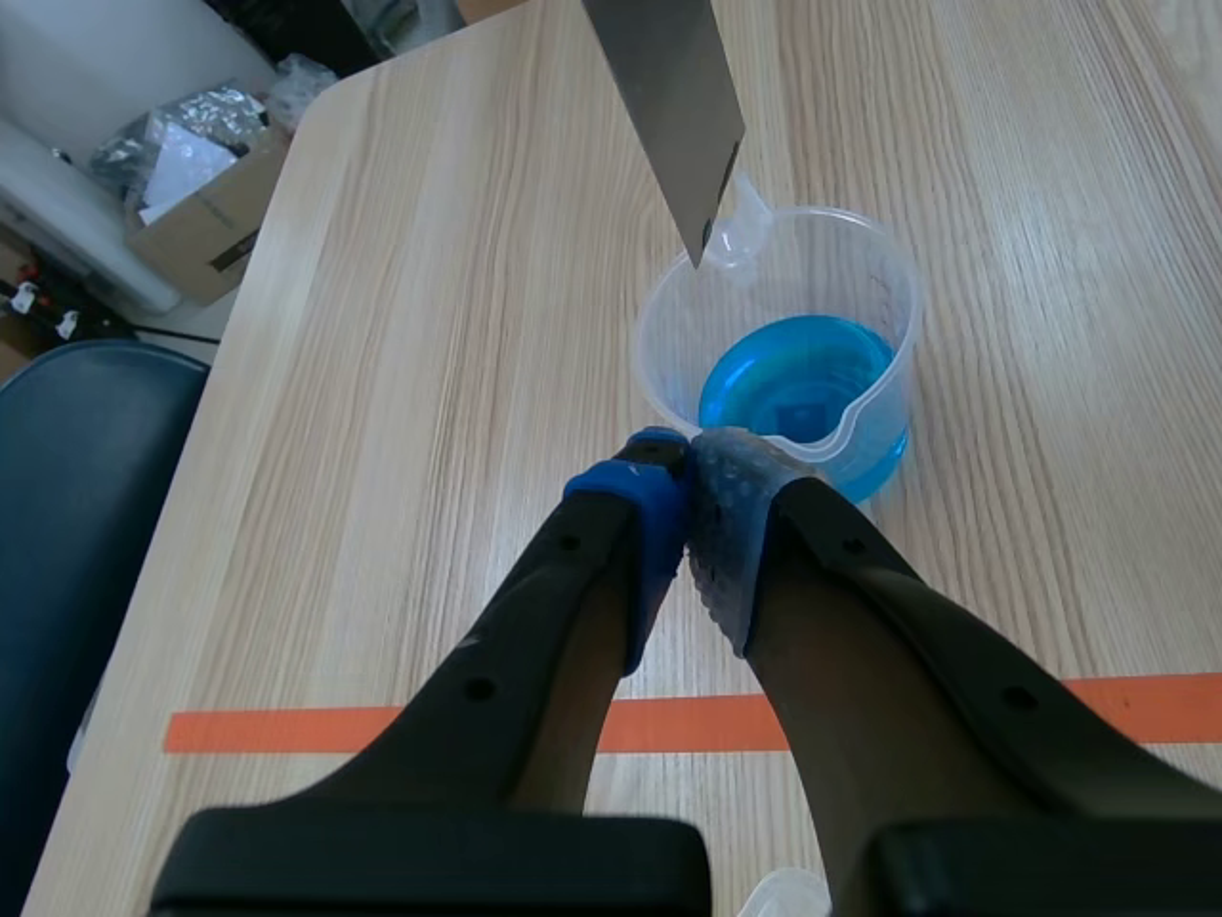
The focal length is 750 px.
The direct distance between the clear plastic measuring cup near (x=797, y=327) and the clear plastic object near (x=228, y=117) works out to two hundred fifteen centimetres.
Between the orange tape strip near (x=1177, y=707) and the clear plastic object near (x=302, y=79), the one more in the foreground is the orange tape strip.
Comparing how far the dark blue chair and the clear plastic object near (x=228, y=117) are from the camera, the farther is the clear plastic object.
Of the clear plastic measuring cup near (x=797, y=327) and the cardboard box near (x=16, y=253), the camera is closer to the clear plastic measuring cup.
